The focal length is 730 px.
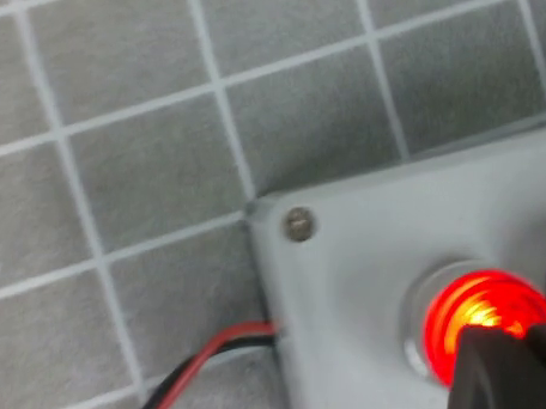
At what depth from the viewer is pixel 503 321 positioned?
0.14m

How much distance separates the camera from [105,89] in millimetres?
221

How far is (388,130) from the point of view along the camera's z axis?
22.9 cm

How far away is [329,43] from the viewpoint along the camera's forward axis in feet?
0.75

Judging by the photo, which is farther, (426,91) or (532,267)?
(426,91)

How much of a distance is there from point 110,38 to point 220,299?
0.09 metres

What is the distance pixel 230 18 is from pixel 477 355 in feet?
0.49

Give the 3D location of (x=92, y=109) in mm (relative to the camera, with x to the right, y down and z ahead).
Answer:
(-55, -29, 220)

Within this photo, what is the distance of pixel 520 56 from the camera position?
23.4 centimetres

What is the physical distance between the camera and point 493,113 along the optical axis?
0.23m

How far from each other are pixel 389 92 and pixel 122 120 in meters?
0.08

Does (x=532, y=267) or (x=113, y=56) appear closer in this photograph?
(x=532, y=267)

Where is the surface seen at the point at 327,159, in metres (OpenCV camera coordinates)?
(0.017, -0.014, 0.227)

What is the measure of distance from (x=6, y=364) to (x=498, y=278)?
0.15 m

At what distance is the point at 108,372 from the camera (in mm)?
217

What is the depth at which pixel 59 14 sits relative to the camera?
22.0cm

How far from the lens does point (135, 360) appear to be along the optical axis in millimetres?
218

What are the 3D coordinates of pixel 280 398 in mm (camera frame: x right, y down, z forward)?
(2, 60, 222)

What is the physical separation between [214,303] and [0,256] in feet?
0.21

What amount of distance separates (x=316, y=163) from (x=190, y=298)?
5.7 centimetres

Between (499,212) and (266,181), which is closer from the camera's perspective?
(499,212)
